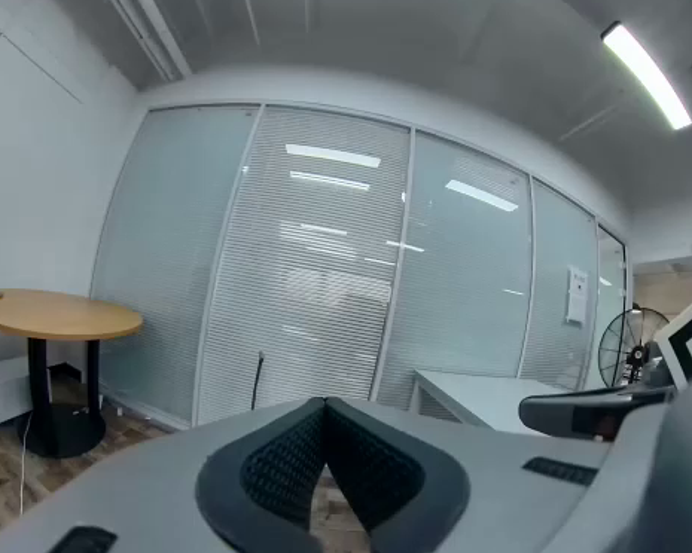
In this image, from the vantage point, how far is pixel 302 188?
1.251 meters

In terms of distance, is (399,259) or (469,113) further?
(469,113)

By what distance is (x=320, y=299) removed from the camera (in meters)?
1.186

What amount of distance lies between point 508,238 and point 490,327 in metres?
0.611

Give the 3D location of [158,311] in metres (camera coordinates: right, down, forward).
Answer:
(-1.096, 0.195, 1.055)

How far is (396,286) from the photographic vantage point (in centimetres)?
123.5

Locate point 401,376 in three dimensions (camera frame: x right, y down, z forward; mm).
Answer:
(316, 562, 1183)

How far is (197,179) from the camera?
1.185 meters

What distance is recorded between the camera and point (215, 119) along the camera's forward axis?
4.109 ft

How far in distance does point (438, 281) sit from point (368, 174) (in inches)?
29.95

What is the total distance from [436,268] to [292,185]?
38.17 inches

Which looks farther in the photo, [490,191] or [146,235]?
[490,191]

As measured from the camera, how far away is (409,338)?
1.211m

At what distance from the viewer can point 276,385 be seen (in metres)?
1.098

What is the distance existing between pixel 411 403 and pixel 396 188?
1.277 m

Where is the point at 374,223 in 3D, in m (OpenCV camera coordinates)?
(0.163, -0.304, 1.275)

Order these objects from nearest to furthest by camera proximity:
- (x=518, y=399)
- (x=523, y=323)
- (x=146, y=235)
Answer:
(x=518, y=399), (x=146, y=235), (x=523, y=323)

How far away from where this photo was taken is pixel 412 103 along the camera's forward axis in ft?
4.692

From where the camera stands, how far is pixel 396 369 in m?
1.185

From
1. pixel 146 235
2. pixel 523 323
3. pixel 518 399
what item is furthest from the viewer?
pixel 523 323

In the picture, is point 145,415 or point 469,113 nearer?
point 145,415

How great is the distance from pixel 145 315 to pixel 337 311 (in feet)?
3.816

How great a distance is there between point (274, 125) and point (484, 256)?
1.584 meters
